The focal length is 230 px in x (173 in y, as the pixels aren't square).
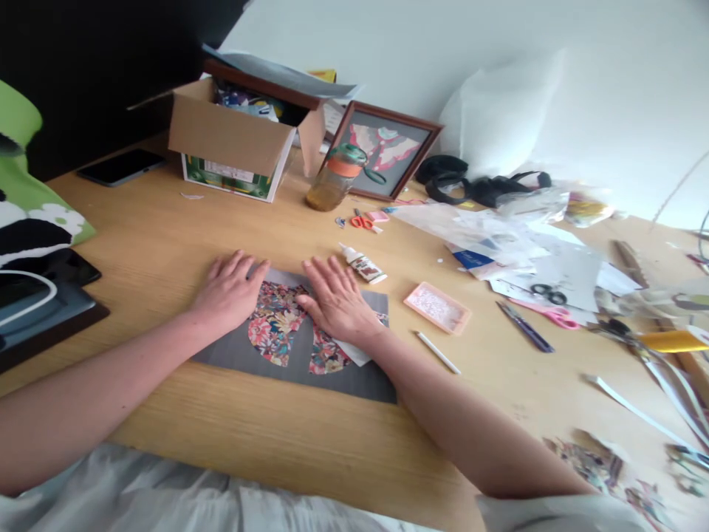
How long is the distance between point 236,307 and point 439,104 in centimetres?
107.1

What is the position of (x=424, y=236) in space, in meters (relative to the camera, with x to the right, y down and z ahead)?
(0.149, -0.090, 0.625)

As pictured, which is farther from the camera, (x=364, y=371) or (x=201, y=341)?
(x=364, y=371)

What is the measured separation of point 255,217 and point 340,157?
208 mm

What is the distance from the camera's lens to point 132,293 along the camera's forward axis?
0.724 ft

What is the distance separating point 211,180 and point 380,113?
0.41m

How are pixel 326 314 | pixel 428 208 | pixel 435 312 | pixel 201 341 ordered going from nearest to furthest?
pixel 201 341
pixel 326 314
pixel 435 312
pixel 428 208

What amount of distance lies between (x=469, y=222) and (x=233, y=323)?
721 mm

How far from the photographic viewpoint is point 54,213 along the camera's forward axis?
174 millimetres

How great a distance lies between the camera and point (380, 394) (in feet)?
1.03

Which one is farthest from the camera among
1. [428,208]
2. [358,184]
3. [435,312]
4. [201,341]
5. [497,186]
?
[497,186]

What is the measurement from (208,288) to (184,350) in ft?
0.32

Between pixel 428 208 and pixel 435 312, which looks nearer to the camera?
pixel 435 312

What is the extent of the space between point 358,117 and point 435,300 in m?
0.53

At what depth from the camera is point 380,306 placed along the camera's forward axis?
41.2 cm

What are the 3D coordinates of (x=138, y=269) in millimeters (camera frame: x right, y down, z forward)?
(-295, 7, 247)

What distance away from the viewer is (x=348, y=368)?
314mm

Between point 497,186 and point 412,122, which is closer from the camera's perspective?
point 412,122

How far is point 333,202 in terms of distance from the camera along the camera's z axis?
1.694ft

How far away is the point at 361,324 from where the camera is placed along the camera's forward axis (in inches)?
12.73

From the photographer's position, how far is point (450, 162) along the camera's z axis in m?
0.93

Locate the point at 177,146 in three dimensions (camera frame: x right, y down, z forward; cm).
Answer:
(-26.5, -25.0, 28.9)

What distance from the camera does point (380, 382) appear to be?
12.72 inches
